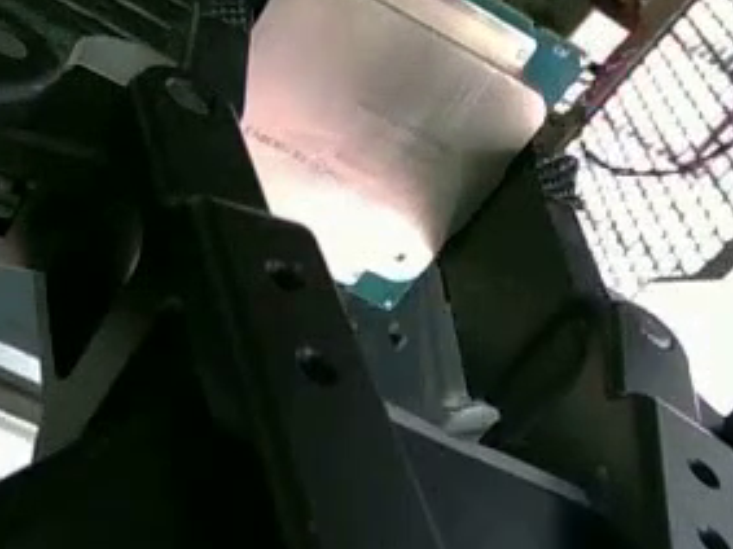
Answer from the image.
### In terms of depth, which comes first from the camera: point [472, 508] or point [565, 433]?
point [472, 508]

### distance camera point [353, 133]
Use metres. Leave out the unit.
0.144

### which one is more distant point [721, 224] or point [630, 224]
point [630, 224]

